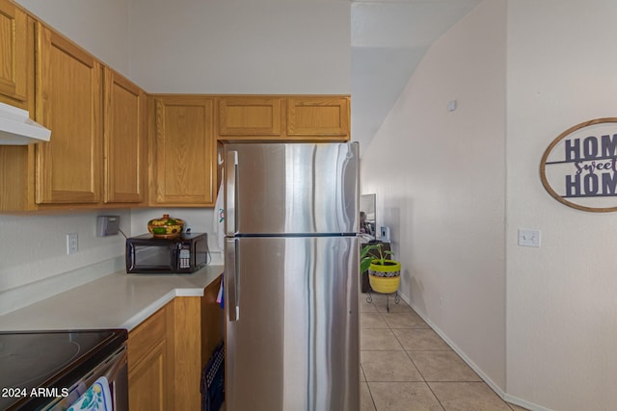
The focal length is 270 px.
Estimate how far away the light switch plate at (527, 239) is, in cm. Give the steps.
Edges: (517, 238), (540, 238)
True size ≈ 15.1 cm
Size in pixels = 540 - 517 = 23 px
Distance from the camera = focal length * true size / size in pixels = 270 * 15.1 / 23 = 177.3 cm
